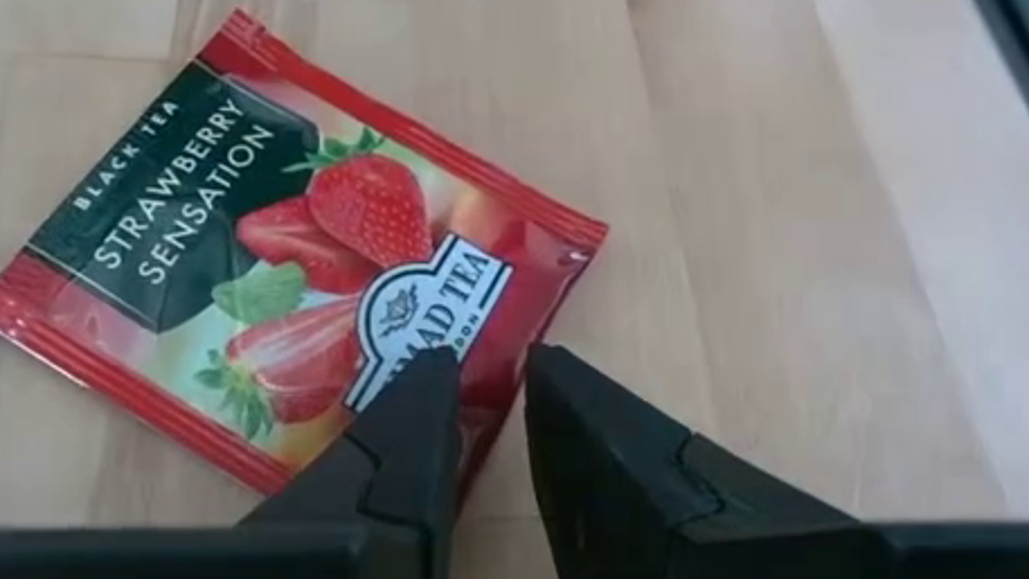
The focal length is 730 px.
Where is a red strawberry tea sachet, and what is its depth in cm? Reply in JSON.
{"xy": [287, 242], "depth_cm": 11.4}
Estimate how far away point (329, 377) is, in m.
0.106
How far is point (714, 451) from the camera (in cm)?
7.0
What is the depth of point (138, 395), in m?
0.103
